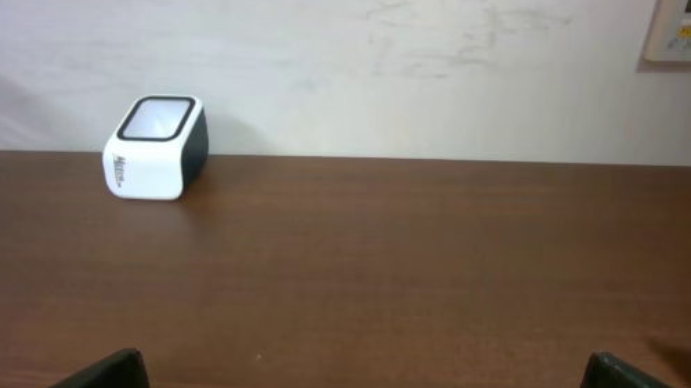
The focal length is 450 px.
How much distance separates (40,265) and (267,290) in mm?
216

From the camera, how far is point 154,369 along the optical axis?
30.8 cm

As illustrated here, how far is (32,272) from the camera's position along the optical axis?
1.336 ft

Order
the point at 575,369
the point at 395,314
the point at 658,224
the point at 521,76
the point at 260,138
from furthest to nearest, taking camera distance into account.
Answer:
the point at 260,138
the point at 521,76
the point at 658,224
the point at 395,314
the point at 575,369

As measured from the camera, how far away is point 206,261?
0.420 meters

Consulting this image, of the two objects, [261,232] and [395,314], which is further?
[261,232]

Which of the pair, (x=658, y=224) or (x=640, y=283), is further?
(x=658, y=224)

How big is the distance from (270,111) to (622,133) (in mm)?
483

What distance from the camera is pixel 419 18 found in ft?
1.811

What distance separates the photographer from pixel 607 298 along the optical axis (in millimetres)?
367

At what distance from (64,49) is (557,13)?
62.5 centimetres

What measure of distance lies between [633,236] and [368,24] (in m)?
0.388

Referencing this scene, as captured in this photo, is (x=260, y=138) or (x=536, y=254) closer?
(x=536, y=254)

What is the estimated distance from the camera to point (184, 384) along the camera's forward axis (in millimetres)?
297

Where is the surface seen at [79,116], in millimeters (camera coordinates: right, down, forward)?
(-370, -107, 639)

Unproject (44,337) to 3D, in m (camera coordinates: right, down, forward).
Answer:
(-0.224, 0.107, 0.336)

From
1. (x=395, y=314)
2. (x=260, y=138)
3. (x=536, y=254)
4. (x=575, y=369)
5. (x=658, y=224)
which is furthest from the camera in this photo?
(x=260, y=138)

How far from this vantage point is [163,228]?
474 mm

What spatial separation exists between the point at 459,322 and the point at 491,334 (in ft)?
0.084

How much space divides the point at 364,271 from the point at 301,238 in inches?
3.27

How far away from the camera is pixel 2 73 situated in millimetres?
619

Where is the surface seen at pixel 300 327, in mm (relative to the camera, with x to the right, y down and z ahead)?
(-34, 103, 343)

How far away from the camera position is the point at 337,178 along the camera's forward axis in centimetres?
58.0
